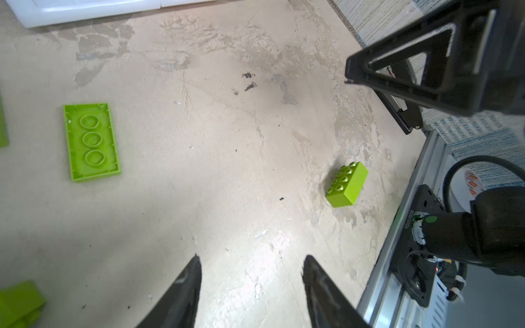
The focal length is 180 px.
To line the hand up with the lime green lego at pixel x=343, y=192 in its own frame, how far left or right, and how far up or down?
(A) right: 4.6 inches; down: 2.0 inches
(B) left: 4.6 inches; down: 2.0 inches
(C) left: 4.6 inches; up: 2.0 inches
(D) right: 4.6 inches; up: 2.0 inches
(A) right: 4.6 inches; down: 2.0 inches
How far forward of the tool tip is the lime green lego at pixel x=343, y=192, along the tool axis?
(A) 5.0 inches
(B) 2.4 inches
(A) 5.0 inches
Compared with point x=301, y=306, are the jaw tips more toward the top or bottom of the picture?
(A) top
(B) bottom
(A) top
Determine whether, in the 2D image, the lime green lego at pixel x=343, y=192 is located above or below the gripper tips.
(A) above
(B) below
(A) above
